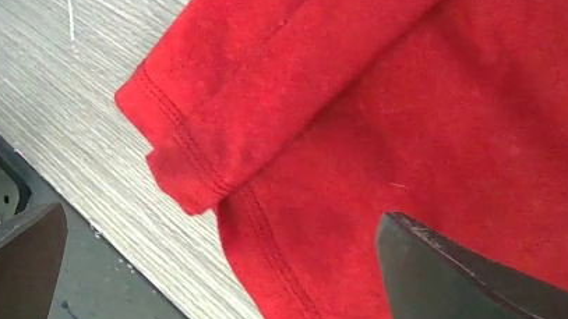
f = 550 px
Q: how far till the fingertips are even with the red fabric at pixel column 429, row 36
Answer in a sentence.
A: Ignoring sideways offset, the red fabric at pixel column 429, row 36 is ahead of the fingertips along the gripper's axis by 0.089 m.
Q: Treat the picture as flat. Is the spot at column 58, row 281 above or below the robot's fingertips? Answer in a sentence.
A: The spot at column 58, row 281 appears below the robot's fingertips in the picture.
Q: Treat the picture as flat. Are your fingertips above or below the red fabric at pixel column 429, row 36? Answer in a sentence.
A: In the picture, the fingertips are below the red fabric at pixel column 429, row 36.
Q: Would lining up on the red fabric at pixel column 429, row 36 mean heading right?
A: Yes
